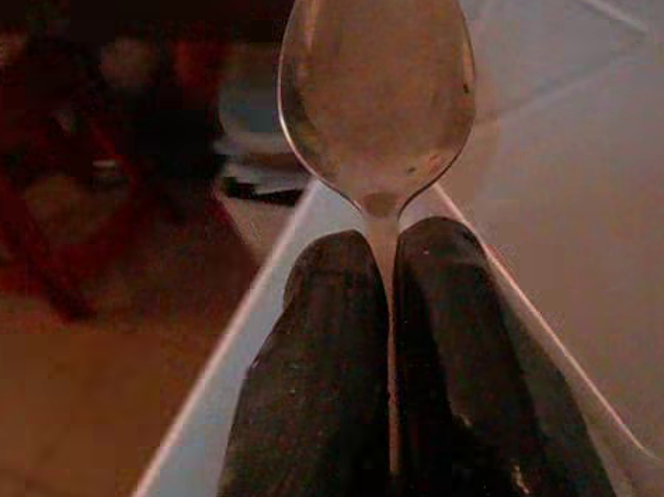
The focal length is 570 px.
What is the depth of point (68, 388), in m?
0.899
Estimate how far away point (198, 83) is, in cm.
100.7
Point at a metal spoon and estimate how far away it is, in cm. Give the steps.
Location: (376, 96)
Endpoints: (281, 119), (473, 119)
Apparent span = 473 - 281 = 192 px
Actual span ~ 4.1 cm
Distance = focal length * actual span / apparent span = 570 * 4.1 / 192 = 12.2 cm
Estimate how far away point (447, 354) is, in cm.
6.2
